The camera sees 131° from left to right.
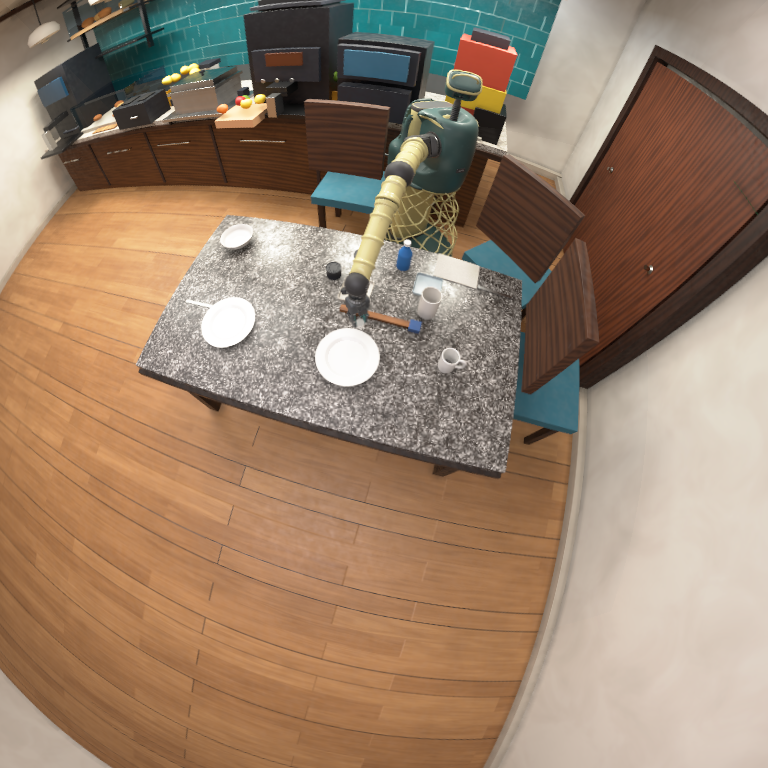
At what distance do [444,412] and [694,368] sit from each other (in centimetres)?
131.1

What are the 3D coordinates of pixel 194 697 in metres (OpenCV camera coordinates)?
(-1.242, 2.054, 1.252)

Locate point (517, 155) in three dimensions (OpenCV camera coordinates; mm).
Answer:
(1659, -2840, 3277)

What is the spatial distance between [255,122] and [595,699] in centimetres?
408.5

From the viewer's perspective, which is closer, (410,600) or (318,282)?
(318,282)

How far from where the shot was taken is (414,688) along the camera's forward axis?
1452 mm

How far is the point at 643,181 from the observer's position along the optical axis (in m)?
1.51

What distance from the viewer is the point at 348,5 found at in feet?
4.19

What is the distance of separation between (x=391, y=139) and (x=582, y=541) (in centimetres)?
312.3

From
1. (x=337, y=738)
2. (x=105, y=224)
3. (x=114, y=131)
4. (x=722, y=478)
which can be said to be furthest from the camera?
(x=105, y=224)

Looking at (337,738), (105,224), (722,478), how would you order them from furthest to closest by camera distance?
(105,224)
(337,738)
(722,478)

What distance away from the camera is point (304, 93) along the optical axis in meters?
1.80

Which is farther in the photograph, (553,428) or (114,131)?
(114,131)

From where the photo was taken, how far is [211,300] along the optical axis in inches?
55.82

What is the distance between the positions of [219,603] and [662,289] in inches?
123.44

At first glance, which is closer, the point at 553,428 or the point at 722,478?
the point at 722,478

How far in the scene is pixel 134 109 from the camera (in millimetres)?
1705

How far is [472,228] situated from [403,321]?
1913 mm

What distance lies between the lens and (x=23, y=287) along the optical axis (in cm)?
222.3

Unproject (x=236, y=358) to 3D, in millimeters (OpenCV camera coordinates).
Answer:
(-622, -108, 1324)

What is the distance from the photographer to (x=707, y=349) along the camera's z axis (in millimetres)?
1073

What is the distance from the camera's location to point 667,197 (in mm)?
1273

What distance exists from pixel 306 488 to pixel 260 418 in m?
0.53
